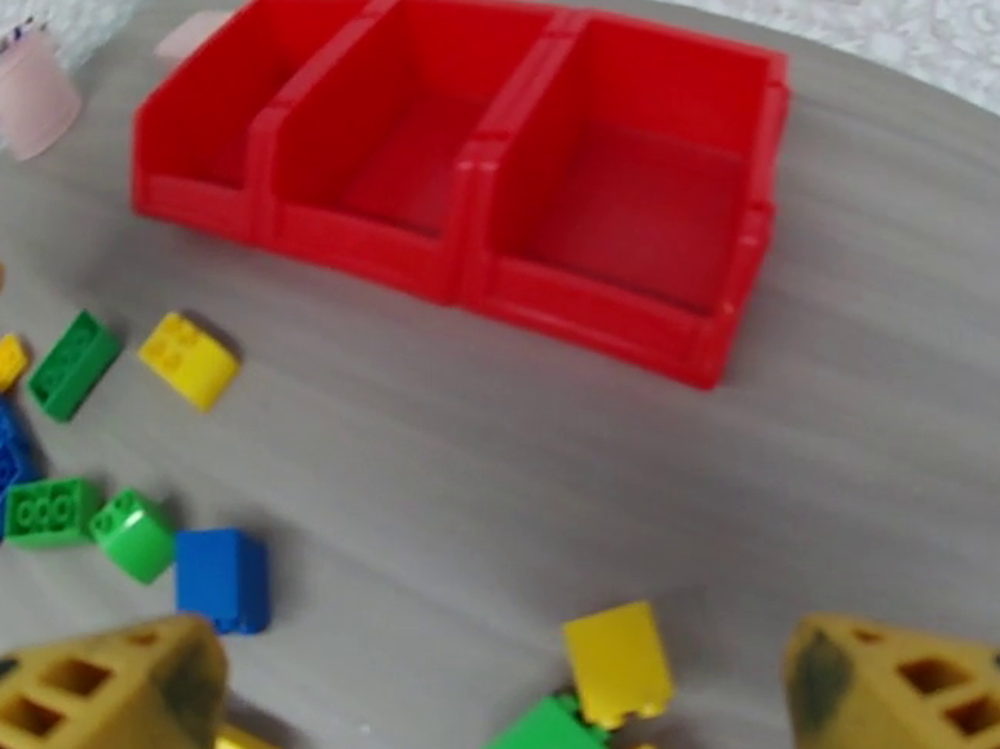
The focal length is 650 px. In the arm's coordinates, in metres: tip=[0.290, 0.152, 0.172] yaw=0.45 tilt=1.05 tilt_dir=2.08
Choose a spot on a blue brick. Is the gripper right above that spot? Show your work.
Blue brick: at (219, 564)
Where the gripper would land: (567, 689)
Gap right in the picture ≈ -0.139 m
Gap up in the picture ≈ 0.043 m
Picture right, in the arm's axes = (cos(yaw), sin(yaw)) = (cos(0.45), sin(0.45)) = (0.900, 0.435)
Picture up, in the arm's axes = (-sin(yaw), cos(yaw)) = (-0.435, 0.900)
Move = gap right × picture right + gap up × picture up = -0.139 × (0.900, 0.435) + 0.043 × (-0.435, 0.900) = (-0.144, -0.022) m
Target = tip + move = (0.290, 0.152) + (-0.144, -0.022) = (0.146, 0.130) m
Length of the move = √((-0.144)² + (-0.022)²) = 0.146 m
Lined up (within 0.02 m)? 0.146 ≥ 0.02, so no
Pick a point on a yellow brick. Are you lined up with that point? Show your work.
Yellow brick: at (618, 658)
Where the gripper would land: (567, 689)
Gap right in the picture ≈ 0.019 m
Gap up in the picture ≈ 0.010 m
Picture right, in the arm's axes = (cos(yaw), sin(yaw)) = (cos(0.45), sin(0.45)) = (0.900, 0.435)
Picture up, in the arm's axes = (-sin(yaw), cos(yaw)) = (-0.435, 0.900)
Move = gap right × picture right + gap up × picture up = 0.019 × (0.900, 0.435) + 0.010 × (-0.435, 0.900) = (0.013, 0.017) m
Target = tip + move = (0.290, 0.152) + (0.013, 0.017) = (0.303, 0.169) m
Length of the move = √(0.013² + 0.017²) = 0.021 m
Lined up (within 0.02 m)? 0.021 ≥ 0.02, so no
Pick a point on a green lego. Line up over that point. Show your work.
Green lego: at (65, 376)
Where the gripper would land: (567, 689)
Gap right in the picture ≈ -0.280 m
Gap up in the picture ≈ 0.143 m
Picture right, in the arm's axes = (cos(yaw), sin(yaw)) = (cos(0.45), sin(0.45)) = (0.900, 0.435)
Picture up, in the arm's axes = (-sin(yaw), cos(yaw)) = (-0.435, 0.900)
Move = gap right × picture right + gap up × picture up = -0.280 × (0.900, 0.435) + 0.143 × (-0.435, 0.900) = (-0.314, 0.007) m
Target = tip + move = (0.290, 0.152) + (-0.314, 0.007) = (-0.024, 0.159) m
Length of the move = √((-0.314)² + 0.007²) = 0.314 m
Lined up to begin with (within 0.02 m)? 0.314 ≥ 0.02, so no
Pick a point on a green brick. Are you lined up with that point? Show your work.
Green brick: at (45, 512)
Where the gripper would land: (567, 689)
Gap right in the picture ≈ -0.275 m
Gap up in the picture ≈ 0.062 m
Picture right, in the arm's axes = (cos(yaw), sin(yaw)) = (cos(0.45), sin(0.45)) = (0.900, 0.435)
Picture up, in the arm's axes = (-sin(yaw), cos(yaw)) = (-0.435, 0.900)
Move = gap right × picture right + gap up × picture up = -0.275 × (0.900, 0.435) + 0.062 × (-0.435, 0.900) = (-0.274, -0.064) m
Target = tip + move = (0.290, 0.152) + (-0.274, -0.064) = (0.016, 0.088) m
Length of the move = √((-0.274)² + (-0.064)²) = 0.281 m
Lined up (within 0.02 m)? 0.281 ≥ 0.02, so no
